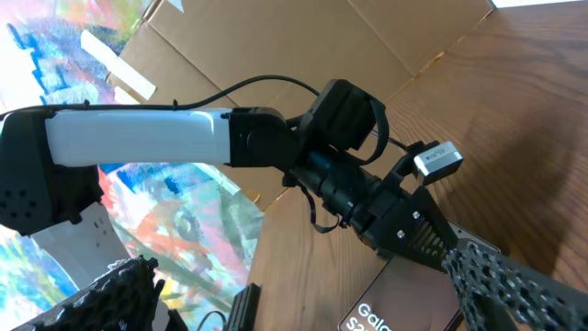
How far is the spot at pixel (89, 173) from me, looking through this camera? approx. 34.1 centimetres
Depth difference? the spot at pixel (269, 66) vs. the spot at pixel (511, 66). approx. 30.4 centimetres
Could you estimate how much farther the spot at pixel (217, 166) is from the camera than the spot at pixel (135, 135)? approx. 64.0 centimetres
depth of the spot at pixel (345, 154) approx. 32.8 centimetres
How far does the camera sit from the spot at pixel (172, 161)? approx. 30.0 centimetres
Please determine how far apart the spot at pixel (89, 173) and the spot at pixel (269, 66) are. approx. 54.3 centimetres
